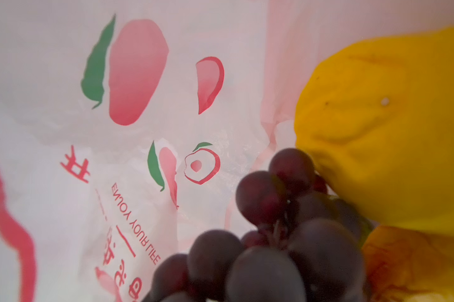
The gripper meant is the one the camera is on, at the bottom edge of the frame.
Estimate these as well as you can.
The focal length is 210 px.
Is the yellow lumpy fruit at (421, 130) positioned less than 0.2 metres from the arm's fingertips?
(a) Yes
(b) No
a
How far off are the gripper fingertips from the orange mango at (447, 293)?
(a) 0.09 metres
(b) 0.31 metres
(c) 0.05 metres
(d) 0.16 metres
a
